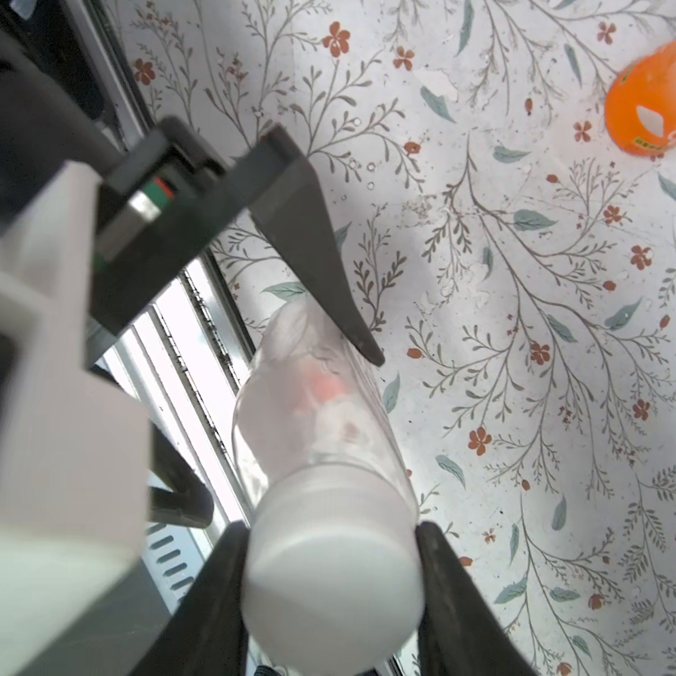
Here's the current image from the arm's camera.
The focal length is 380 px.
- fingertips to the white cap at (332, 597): 2 centimeters
